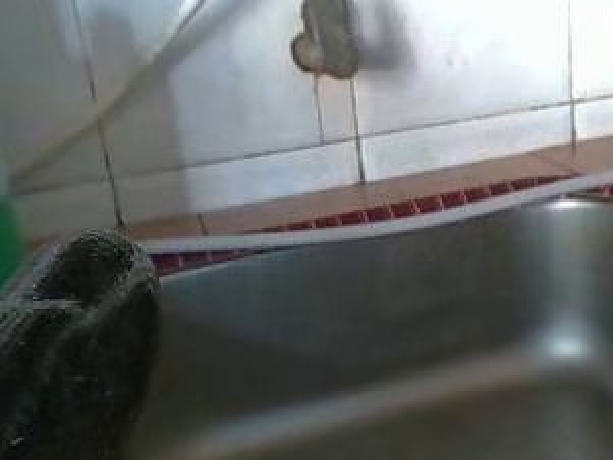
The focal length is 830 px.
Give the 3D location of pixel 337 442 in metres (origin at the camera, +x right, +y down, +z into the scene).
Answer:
(0.023, 0.155, 0.596)

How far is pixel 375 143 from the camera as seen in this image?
65.6 cm

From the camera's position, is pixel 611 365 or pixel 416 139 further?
pixel 416 139

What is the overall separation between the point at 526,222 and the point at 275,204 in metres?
0.190

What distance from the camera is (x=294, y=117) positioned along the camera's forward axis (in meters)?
0.635

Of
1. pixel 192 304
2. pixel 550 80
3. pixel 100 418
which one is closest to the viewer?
pixel 100 418

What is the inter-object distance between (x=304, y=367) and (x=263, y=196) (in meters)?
0.139

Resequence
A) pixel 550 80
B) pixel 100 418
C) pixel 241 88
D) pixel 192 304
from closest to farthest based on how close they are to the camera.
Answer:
pixel 100 418, pixel 192 304, pixel 241 88, pixel 550 80

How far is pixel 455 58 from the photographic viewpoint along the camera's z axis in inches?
25.58

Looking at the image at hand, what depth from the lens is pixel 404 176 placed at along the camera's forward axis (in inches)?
26.13

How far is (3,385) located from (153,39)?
553 mm

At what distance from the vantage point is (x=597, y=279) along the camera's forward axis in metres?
0.595

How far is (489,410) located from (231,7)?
1.157 feet

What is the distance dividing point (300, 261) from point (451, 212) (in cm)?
11.3

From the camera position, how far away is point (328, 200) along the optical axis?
62.7cm

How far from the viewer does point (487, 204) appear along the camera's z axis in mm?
587

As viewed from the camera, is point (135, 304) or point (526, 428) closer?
point (135, 304)

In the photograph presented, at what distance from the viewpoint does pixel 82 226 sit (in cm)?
62.2

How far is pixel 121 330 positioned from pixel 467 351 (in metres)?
0.562

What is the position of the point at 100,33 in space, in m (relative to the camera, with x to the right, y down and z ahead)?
(-0.144, -0.138, 0.587)

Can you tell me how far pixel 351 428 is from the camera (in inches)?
23.73

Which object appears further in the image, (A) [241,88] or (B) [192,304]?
(A) [241,88]

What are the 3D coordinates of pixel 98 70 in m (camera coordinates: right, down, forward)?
(-0.147, -0.113, 0.593)
